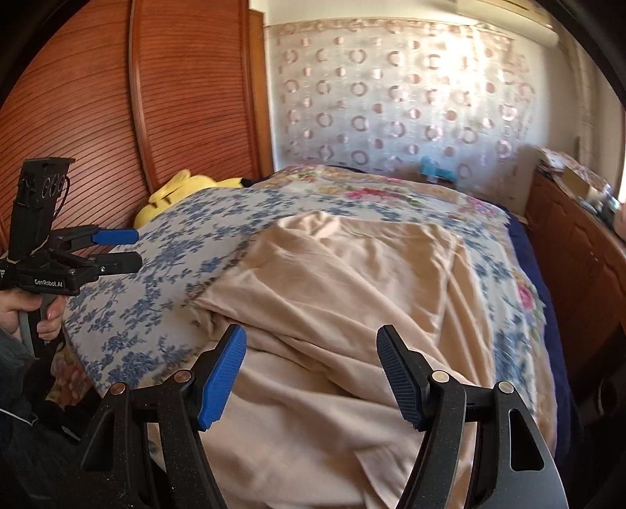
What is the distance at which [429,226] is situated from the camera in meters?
0.305

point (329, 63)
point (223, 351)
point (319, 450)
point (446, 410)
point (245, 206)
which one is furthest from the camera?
point (329, 63)

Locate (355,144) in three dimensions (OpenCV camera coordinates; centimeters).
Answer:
(38.9, -108.6, 191.3)

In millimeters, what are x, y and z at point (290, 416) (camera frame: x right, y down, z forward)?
(-14, 101, 141)

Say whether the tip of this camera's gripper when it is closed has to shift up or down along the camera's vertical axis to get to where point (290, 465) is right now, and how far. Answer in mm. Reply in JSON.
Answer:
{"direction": "down", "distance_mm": 88}

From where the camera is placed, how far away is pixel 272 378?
0.166 meters

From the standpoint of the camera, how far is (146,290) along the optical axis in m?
0.249

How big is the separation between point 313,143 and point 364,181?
1080 millimetres

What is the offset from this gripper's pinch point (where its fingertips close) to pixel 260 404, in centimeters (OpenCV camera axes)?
(-3.7, 6.1, 2.0)

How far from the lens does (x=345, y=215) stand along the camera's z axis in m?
0.347

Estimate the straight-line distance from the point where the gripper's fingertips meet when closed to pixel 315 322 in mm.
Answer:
50

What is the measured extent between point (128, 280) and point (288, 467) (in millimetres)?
305

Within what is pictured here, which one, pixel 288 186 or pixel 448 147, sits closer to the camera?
pixel 288 186

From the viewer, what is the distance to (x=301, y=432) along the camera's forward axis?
132mm

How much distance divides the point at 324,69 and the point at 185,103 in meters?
1.433

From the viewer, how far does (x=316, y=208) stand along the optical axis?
37.9 centimetres

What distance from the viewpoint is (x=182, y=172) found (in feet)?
2.607

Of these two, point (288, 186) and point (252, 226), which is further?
point (288, 186)

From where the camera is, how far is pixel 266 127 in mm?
2004

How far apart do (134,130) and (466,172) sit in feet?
7.231

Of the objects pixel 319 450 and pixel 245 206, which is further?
pixel 245 206

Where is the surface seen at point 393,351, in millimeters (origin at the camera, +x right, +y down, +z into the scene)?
(33, 34, 90)

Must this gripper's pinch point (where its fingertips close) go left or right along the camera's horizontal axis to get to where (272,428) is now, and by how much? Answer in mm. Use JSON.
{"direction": "left", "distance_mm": 27}

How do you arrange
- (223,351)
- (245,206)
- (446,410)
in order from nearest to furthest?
1. (446,410)
2. (223,351)
3. (245,206)

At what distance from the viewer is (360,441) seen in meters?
0.118

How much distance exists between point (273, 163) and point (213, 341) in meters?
2.389

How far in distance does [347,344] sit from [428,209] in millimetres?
1031
